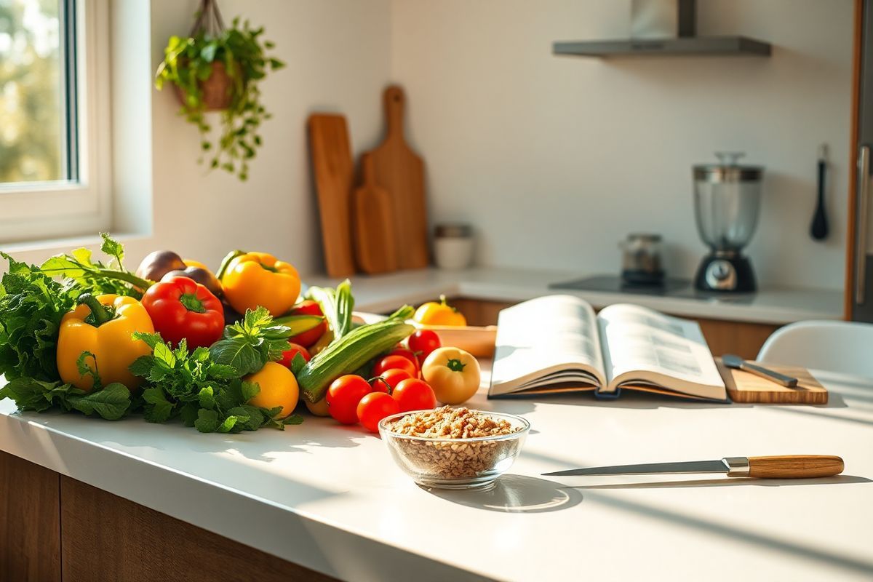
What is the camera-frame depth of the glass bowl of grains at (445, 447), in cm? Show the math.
Edge pixels: (378, 429), (529, 429)
Real span across the view: about 15.3 cm
Span in the image = 529 - 378 = 151 px
Focal length: about 940 px
Distance from the camera = focal length * real span / span in the image = 940 * 15.3 / 151 = 95.2 cm
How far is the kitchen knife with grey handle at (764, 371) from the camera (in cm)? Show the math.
Edge pixels: (721, 357), (797, 384)
Real span across the view: about 12.5 cm
Span in the image = sqrt((797 - 721)^2 + (384 - 357)^2) = 81 px
Distance from the camera = focal length * real span / span in the image = 940 * 12.5 / 81 = 145.1 cm
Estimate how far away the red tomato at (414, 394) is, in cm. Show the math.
Edge pixels: (391, 395), (435, 395)
Real span across the view: about 5.4 cm
Span in the image = 435 - 391 = 44 px
Distance from the camera = focal length * real span / span in the image = 940 * 5.4 / 44 = 115.4 cm
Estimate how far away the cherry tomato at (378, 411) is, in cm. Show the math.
Edge pixels: (391, 395), (360, 426)
Real span across the view: about 5.3 cm
Span in the image = sqrt((391 - 360)^2 + (426 - 395)^2) = 44 px
Distance from the camera = focal length * real span / span in the image = 940 * 5.3 / 44 = 113.2 cm
